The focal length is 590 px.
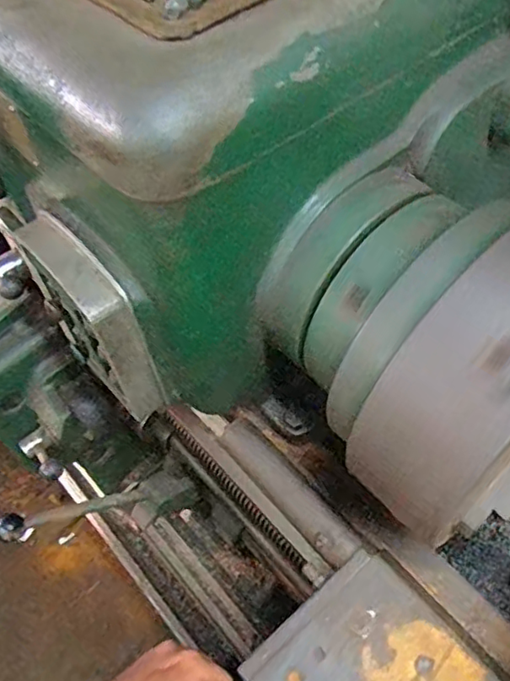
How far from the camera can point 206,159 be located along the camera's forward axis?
34.2 cm

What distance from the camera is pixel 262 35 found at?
351 millimetres

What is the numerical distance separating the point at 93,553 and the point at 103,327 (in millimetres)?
1140

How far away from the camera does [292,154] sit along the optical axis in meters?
0.39

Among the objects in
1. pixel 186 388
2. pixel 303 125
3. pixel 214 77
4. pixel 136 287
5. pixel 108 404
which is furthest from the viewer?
pixel 108 404

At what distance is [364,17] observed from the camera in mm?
378

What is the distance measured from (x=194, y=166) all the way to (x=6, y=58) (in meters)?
0.16

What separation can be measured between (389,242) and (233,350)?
0.15 m

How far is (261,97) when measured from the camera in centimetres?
34.5

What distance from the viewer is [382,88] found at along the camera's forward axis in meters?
0.41

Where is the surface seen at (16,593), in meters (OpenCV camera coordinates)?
(-0.575, 0.610, 1.440)

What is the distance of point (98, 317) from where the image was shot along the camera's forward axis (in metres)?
0.44

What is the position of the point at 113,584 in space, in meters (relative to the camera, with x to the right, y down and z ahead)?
(-0.336, 0.579, 1.409)

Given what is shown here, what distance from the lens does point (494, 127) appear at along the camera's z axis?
0.48 meters

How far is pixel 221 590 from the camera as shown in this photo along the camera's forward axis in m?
0.79

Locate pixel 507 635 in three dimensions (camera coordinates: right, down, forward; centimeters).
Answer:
(20.6, 24.1, 47.2)

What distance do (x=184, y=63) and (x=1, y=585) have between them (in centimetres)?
145.5

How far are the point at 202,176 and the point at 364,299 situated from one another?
13.6cm

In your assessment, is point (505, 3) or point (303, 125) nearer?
point (303, 125)

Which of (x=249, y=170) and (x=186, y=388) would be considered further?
(x=186, y=388)

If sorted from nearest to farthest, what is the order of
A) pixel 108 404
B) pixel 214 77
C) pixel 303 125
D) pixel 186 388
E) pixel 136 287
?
pixel 214 77 < pixel 303 125 < pixel 136 287 < pixel 186 388 < pixel 108 404

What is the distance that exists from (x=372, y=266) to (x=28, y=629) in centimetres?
141.1

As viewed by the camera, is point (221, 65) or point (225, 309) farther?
point (225, 309)
